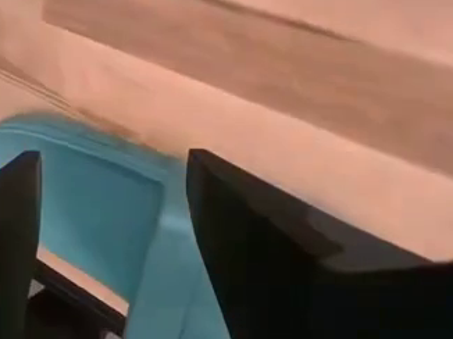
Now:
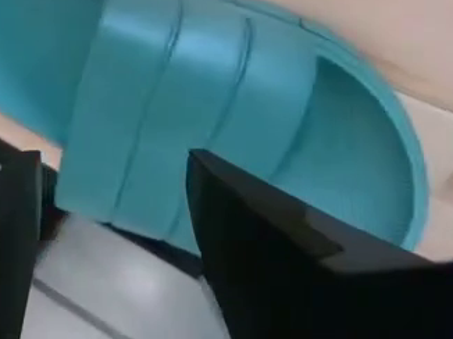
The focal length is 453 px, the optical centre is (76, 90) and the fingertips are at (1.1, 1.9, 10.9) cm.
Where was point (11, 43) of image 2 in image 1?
[85, 213]
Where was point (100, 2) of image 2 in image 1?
[160, 198]
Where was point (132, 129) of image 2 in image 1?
[187, 301]
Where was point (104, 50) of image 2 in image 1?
[166, 243]
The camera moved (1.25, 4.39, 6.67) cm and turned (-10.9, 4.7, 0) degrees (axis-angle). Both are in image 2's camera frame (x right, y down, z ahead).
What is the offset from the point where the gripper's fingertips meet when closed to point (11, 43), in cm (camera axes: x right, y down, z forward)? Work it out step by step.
Same point in image 1: (85, 213)
Lens distortion: small
Corrected for the turn = (85, 213) rotated by (10.9, -4.7, 0) degrees = (48, 124)
Parallax in y = 124 - 43 = 81 px
Pixels from centre = 124 - 90 = 34 px
Depth = (focal length · move down - pixels from centre · move ahead) / parallax = (453 · 4.39 - 34 · 6.67) / 81 = (1988.67 - 226.78) / 81 = 1761.89 / 81 = 21.8 cm
Right of the camera = (x - centre x) · depth / focal length = (11 - 76) · 21.8 / 453 = -3.1 cm
Down from the camera = (y - centre y) · depth / focal length = (43 - 90) · 21.8 / 453 = -2.3 cm
From the fingertips = (right, down, depth) - fingertips = (-3.1, -2.3, 21.8) - (1.1, 1.9, 10.9) = (-4.2, -4.2, 10.9) cm
Between the fingers? no
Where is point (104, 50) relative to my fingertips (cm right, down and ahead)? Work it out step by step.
Same point in image 1: (166, 243)
Lens distortion: small
Corrected for the turn = (166, 243) rotated by (10.9, -4.7, 0) degrees = (125, 150)
Parallax in y = 150 - 50 = 100 px
Pixels from centre = 150 - 90 = 60 px
Depth = (focal length · move down - pixels from centre · move ahead) / parallax = (453 · 4.39 - 60 · 6.67) / 100 = (1988.67 - 400.2) / 100 = 1588.47 / 100 = 15.9 cm
Right of the camera = (x - centre x) · depth / focal length = (104 - 76) · 15.9 / 453 = 1.0 cm
Down from the camera = (y - centre y) · depth / focal length = (50 - 90) · 15.9 / 453 = -1.4 cm
From the fingertips = (right, down, depth) - fingertips = (1.0, -1.4, 15.9) - (1.1, 1.9, 10.9) = (-0.1, -3.3, 5.0) cm
Between the fingers? no
